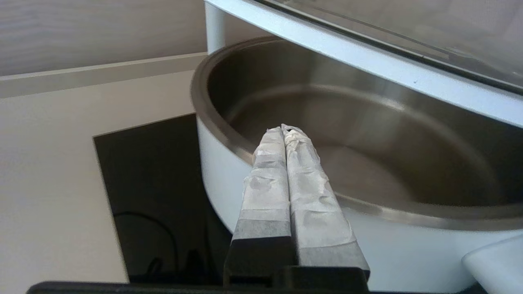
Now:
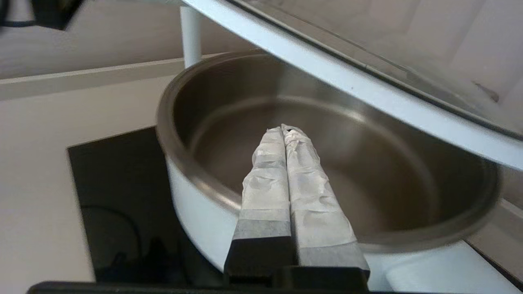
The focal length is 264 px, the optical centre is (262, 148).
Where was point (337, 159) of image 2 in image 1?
[373, 148]
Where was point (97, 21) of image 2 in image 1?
[123, 15]
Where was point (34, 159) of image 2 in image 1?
[63, 147]
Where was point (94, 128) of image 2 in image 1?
[121, 118]
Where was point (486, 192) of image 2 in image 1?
out of view
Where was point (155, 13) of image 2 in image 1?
[179, 7]
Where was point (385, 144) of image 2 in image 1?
[427, 132]
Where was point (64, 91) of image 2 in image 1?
[91, 84]
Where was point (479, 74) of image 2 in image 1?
out of view
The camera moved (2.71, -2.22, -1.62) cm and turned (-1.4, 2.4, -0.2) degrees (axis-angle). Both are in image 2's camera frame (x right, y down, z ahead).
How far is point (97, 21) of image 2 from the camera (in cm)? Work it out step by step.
In image 1: (123, 15)
Lens distortion: small
Without the rotation = (123, 15) rotated by (1.4, -2.4, 0.2) degrees = (107, 3)
Shift in y = 3 - 21 = -18 px
Pixels from centre = 3 - 148 = -145 px
Depth = (focal length · move down - pixels from centre · move ahead) / shift = (264 · (-2.22) - (-145) · (-1.62)) / (-18) = (-586.08 - 234.9) / (-18) = -820.98 / (-18) = 45.6 cm
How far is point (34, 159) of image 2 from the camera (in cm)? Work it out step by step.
In image 1: (63, 147)
Lens distortion: small
Without the rotation = (63, 147) rotated by (1.4, -2.4, 0.2) degrees = (45, 140)
Shift in y = 140 - 159 = -19 px
Pixels from centre = 140 - 148 = -8 px
Depth = (focal length · move down - pixels from centre · move ahead) / shift = (264 · (-2.22) - (-8) · (-1.62)) / (-19) = (-586.08 - 12.96) / (-19) = -599.04 / (-19) = 31.5 cm
